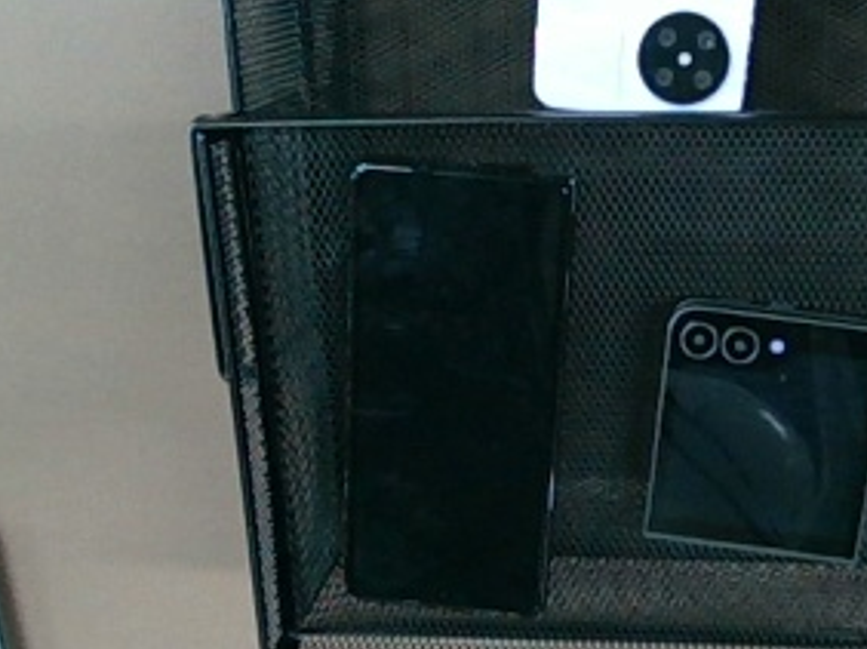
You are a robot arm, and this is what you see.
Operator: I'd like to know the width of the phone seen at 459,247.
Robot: 6.8 cm
